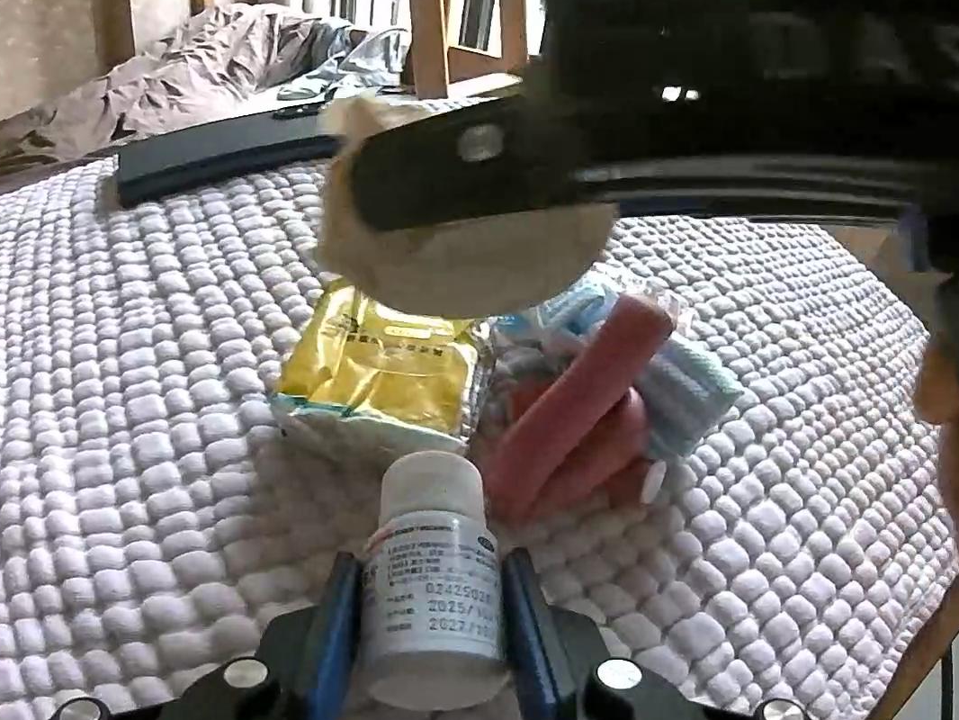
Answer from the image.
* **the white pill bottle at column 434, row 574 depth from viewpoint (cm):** 10
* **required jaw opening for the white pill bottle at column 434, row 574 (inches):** 1
